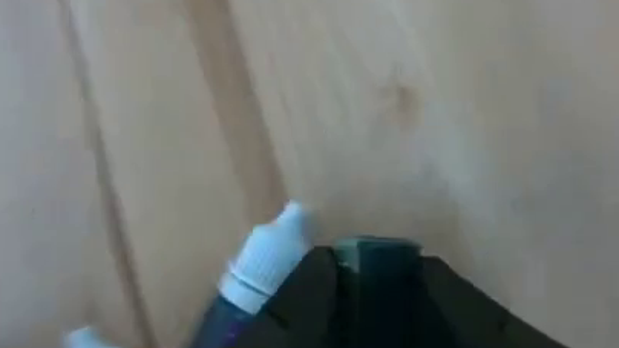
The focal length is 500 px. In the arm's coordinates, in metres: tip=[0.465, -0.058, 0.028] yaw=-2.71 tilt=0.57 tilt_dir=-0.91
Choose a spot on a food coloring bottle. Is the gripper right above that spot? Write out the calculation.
Food coloring bottle: at (373, 307)
Going straight down, the gripper lands at: (376, 272)
Gap right in the picture ≈ 0.000 m
Gap up in the picture ≈ -0.007 m
Picture right, in the arm's axes = (cos(yaw), sin(yaw)) = (cos(-2.71), sin(-2.71)) = (-0.908, -0.418)
Picture up, in the arm's axes = (-sin(yaw), cos(yaw)) = (0.418, -0.908)
Move = gap right * picture right + gap up * picture up = 0.000 * (-0.908, -0.418) + (-0.007) * (0.418, -0.908) = (-0.003, 0.006) m
New position = tip + move = (0.465, -0.058) + (-0.003, 0.006) = (0.462, -0.052) m
Length of the move = sqrt((-0.003)^2 + 0.006^2) = 0.007 m
Lined up (within 0.02 m)? 0.007 < 0.02, so yes
